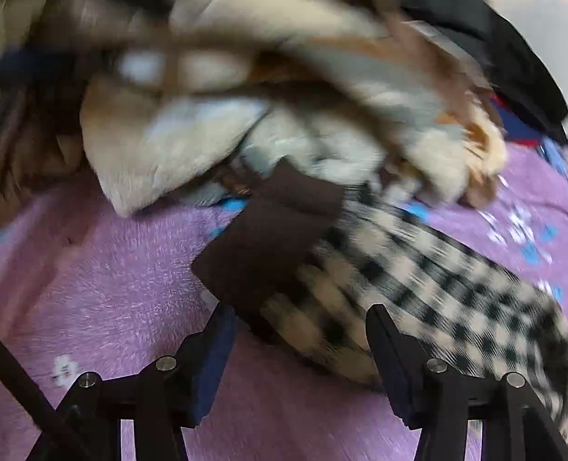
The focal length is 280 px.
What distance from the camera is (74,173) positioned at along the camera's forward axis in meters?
0.174

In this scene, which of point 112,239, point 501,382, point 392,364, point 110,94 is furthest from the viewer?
point 112,239

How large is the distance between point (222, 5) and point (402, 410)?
0.518 ft

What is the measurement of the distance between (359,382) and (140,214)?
0.159 meters

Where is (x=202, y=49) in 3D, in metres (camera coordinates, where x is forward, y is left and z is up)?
(0.109, 0.039, 0.085)

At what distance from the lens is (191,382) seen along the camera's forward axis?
6.9cm

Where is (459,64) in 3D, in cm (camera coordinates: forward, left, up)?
(14.1, -11.8, 11.5)

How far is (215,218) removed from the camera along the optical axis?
173 millimetres

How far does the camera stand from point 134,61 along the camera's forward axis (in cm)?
11.0

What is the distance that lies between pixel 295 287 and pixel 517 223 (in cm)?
27.6

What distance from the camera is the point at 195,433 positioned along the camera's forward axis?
9.8 centimetres

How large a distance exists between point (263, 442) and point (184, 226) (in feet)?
0.415

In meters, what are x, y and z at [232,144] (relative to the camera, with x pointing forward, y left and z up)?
(0.150, 0.029, 0.047)

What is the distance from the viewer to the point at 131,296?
0.132 metres

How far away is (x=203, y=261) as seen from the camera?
139 mm

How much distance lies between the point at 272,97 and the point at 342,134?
0.046m

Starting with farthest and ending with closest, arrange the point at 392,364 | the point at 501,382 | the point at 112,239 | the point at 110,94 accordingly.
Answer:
the point at 112,239
the point at 110,94
the point at 392,364
the point at 501,382

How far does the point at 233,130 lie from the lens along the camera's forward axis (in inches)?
5.73

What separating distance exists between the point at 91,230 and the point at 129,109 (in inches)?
3.08

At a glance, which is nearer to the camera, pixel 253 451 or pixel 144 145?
pixel 253 451

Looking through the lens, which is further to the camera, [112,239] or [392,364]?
[112,239]

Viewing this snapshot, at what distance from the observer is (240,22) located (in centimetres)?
9.4

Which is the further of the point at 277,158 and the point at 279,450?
the point at 277,158
